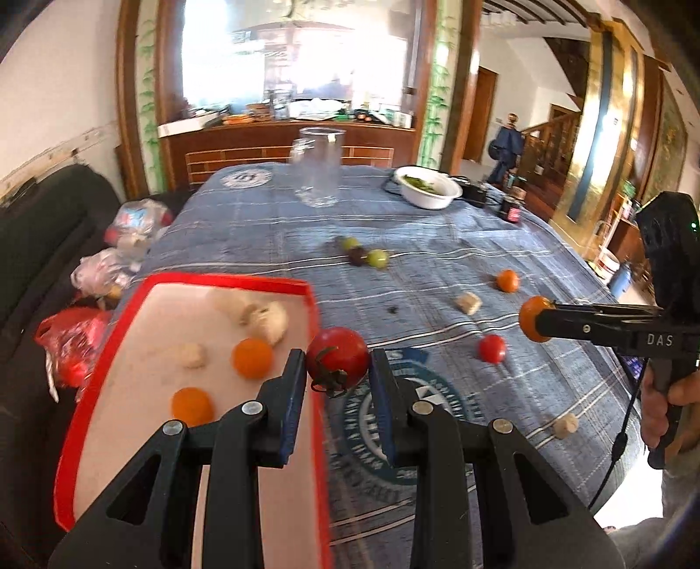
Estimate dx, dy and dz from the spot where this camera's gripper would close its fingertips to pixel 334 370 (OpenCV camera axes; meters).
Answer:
(-0.001, 0.000, -0.022)

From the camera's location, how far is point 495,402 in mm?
216

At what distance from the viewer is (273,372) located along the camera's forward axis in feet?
0.750

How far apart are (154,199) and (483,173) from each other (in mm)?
4772

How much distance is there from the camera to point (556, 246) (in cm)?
47.0

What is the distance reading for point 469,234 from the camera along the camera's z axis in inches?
18.53

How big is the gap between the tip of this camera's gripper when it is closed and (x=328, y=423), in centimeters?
10.5

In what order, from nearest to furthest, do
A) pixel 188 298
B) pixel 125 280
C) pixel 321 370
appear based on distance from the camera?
pixel 321 370 < pixel 188 298 < pixel 125 280

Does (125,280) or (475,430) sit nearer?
(475,430)

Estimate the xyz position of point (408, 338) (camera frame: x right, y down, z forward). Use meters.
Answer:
(0.077, 0.056, 0.278)

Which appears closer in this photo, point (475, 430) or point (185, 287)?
point (475, 430)

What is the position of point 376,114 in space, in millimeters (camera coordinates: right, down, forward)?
(193, -823, 1091)

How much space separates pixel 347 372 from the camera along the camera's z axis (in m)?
0.109

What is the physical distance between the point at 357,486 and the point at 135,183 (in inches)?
64.02

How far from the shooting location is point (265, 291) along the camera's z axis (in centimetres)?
29.6

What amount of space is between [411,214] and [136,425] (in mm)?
545

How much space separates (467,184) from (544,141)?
3521 millimetres

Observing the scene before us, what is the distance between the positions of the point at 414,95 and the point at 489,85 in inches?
176.75

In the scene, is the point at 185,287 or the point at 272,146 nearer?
the point at 185,287

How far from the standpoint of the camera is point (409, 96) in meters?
1.073

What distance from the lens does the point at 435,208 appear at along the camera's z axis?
0.527 metres

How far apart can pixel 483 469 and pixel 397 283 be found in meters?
0.298

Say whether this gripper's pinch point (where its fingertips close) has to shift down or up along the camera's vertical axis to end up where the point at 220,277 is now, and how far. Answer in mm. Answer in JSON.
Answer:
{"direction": "up", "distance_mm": 45}

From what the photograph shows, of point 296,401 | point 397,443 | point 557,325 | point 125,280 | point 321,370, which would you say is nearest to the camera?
point 397,443

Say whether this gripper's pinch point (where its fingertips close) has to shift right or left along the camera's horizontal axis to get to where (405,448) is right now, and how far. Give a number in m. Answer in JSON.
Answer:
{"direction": "right", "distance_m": 0.020}

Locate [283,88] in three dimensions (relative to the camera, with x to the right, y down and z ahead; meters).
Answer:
(-0.264, -0.982, 1.052)

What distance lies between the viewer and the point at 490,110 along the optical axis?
3.759 metres
